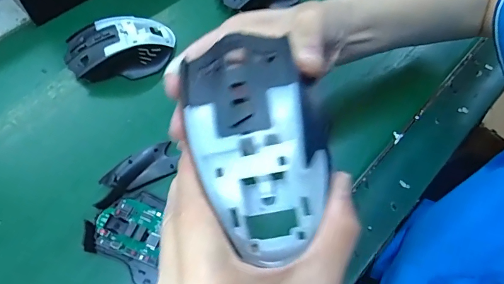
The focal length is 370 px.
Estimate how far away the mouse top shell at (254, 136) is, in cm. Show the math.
Edge pixels: (224, 36), (297, 256)
Physical span: about 11.3 cm
Span in pixels = sqrt((297 - 224)^2 + (256 - 36)^2) = 232 px
Depth = focal length * physical span / span in pixels = 370 * 11.3 / 232 = 18.0 cm
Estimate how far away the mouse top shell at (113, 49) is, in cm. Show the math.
Edge pixels: (65, 52), (175, 45)
Physical span: about 12.1 cm
Span in pixels = sqrt((175 - 65)^2 + (52 - 45)^2) = 110 px
Depth = focal length * physical span / span in pixels = 370 * 12.1 / 110 = 40.7 cm
